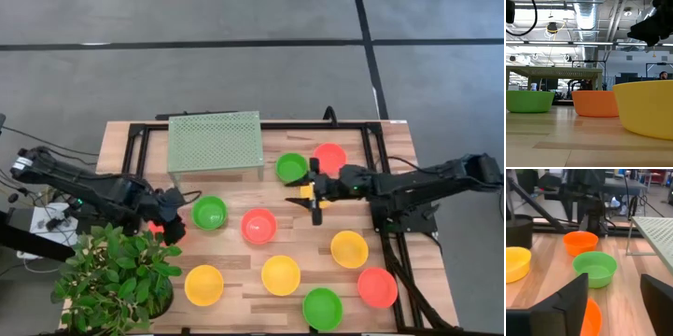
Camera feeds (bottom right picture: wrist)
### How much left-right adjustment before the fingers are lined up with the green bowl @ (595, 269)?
Just about 2.6 cm to the left.

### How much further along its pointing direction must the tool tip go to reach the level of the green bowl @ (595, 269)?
Around 30.2 cm forward.

